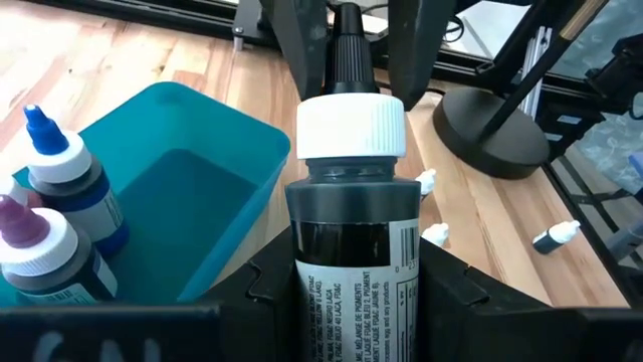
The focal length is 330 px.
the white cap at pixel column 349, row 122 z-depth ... 7 centimeters
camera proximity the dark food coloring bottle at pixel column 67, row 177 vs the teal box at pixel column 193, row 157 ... the dark food coloring bottle
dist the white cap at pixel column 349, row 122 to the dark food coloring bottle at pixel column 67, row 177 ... 17 centimeters
